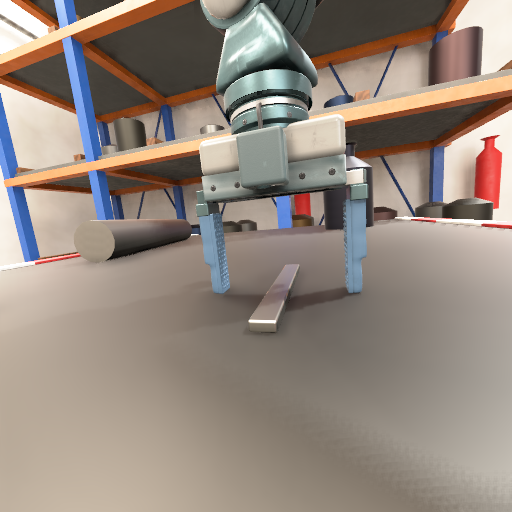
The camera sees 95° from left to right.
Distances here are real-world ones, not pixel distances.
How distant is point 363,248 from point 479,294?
0.082 metres

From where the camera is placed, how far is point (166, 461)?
6.8 cm

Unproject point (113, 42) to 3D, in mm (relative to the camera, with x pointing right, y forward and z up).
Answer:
(-1222, 2009, 1831)

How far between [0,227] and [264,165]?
12.238 ft

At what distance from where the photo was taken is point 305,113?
0.566ft

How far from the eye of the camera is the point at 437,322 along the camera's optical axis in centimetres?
13.2

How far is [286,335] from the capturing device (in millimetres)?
133

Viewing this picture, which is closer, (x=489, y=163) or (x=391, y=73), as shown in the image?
(x=489, y=163)

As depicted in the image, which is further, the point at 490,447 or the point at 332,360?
the point at 332,360

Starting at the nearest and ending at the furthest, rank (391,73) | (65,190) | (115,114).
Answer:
(391,73)
(65,190)
(115,114)

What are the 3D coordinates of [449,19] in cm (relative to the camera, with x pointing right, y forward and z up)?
(166.6, 201.6, 203.6)

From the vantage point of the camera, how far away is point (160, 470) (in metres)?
0.066

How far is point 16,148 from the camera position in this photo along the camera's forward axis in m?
2.753

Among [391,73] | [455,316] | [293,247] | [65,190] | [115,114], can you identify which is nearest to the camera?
[455,316]

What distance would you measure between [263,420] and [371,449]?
0.033 metres

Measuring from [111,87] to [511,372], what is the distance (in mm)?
3625

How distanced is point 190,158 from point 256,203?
1127 millimetres

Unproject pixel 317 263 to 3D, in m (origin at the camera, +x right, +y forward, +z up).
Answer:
(0.083, 0.316, -0.010)

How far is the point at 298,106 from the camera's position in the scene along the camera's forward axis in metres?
0.169

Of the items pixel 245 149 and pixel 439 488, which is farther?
pixel 245 149

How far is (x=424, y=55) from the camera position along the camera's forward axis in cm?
236.5

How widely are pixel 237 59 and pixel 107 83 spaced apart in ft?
11.035

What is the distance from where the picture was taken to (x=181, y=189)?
3184 mm
